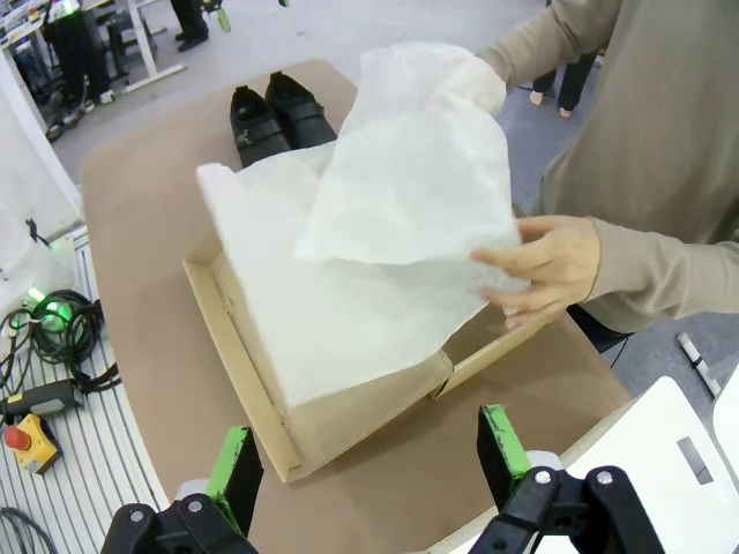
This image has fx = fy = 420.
Of the box at x=249, y=346 and the shoes at x=277, y=120, the one sitting further away is the shoes.
Along the camera's viewing axis, point x=517, y=420 is 0.491 metres out.
In this image, the depth of point x=241, y=316 is roughly 0.563 metres.
